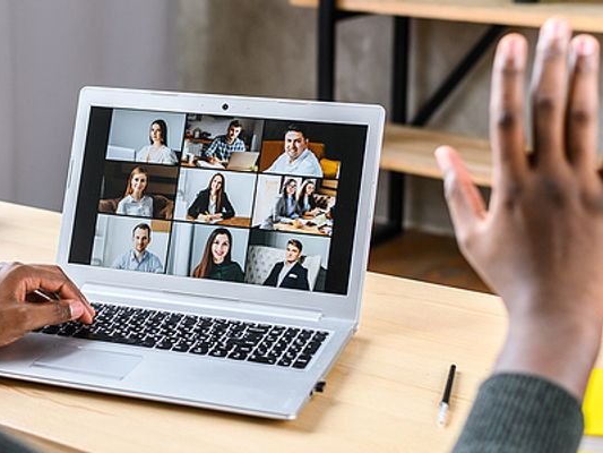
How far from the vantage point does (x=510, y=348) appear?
82cm

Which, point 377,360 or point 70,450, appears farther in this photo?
point 377,360

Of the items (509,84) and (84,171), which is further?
(84,171)

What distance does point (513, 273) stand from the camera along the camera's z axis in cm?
80

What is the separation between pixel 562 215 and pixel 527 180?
0.03 m

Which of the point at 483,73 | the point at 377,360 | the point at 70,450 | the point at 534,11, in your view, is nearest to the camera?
the point at 70,450

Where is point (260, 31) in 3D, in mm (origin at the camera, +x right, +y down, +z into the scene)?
(-116, -557, 3652)

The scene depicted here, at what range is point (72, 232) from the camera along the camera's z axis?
1446 millimetres

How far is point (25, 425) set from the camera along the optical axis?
3.64 ft

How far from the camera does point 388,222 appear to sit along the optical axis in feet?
12.0

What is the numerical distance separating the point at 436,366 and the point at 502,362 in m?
0.45

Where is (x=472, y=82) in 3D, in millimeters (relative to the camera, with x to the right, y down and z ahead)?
(444, -379, 3424)

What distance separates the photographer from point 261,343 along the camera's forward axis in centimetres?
128

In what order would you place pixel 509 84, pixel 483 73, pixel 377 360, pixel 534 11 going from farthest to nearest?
pixel 483 73, pixel 534 11, pixel 377 360, pixel 509 84

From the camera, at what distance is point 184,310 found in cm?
137

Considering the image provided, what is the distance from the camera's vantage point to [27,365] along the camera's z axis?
1.21m

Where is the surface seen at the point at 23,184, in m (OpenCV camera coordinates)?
(-0.69, -0.11, 3.14)

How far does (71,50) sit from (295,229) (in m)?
1.96

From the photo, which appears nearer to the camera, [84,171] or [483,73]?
[84,171]

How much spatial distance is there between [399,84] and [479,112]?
22 centimetres

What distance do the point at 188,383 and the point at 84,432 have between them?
0.12 m

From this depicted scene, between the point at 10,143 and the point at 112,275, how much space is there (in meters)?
1.71

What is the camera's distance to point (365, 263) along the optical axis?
1377 millimetres
